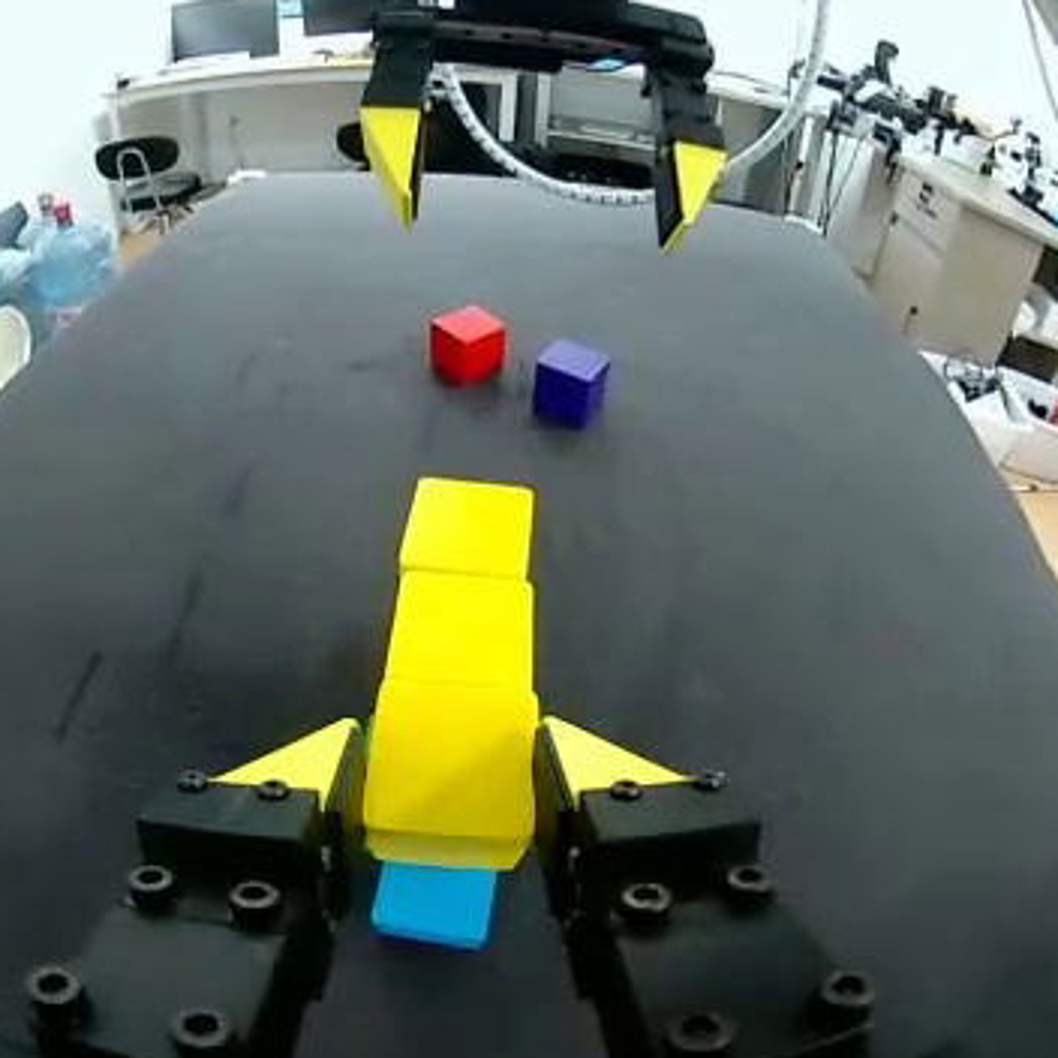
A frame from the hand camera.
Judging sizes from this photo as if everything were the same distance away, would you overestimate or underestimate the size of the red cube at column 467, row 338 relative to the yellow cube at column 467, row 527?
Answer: underestimate
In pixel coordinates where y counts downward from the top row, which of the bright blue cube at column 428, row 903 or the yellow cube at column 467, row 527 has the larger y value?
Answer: the bright blue cube
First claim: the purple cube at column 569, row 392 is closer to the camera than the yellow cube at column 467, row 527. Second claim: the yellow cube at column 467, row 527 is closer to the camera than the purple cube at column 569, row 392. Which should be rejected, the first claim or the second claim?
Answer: the first claim
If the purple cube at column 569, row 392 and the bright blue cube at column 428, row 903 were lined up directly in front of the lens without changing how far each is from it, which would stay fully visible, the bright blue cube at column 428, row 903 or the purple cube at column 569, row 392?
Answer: the bright blue cube
